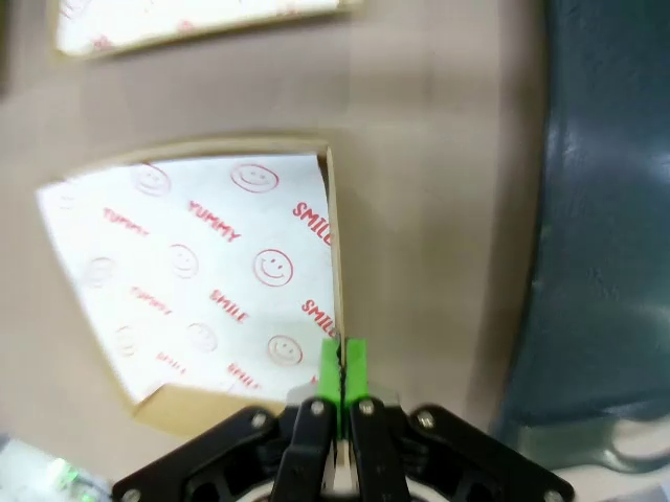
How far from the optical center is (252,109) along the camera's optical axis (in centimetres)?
14.5

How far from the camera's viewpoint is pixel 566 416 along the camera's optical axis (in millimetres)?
185

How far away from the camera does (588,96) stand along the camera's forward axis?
12.2 centimetres

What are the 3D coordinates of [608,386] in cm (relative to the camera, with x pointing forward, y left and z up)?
(17.5, -16.1, -7.5)

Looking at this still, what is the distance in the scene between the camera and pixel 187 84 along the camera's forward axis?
0.143 m

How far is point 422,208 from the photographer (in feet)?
0.507

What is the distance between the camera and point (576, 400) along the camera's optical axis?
0.589 feet

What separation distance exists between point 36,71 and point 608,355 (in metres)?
0.353

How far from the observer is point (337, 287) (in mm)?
153

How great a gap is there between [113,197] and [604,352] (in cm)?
25.6

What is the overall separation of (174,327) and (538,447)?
21.3cm

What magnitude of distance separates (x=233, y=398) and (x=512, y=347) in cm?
14.9

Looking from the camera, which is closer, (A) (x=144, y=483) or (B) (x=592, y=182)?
(A) (x=144, y=483)

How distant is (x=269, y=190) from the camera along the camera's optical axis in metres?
0.139

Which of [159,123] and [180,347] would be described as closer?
[159,123]

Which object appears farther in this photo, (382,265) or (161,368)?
(161,368)

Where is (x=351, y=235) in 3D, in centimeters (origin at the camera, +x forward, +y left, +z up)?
(16.2, -0.6, 1.0)

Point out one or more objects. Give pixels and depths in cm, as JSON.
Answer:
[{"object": "unfilled cardboard box", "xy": [334, 242], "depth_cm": 14.6}]
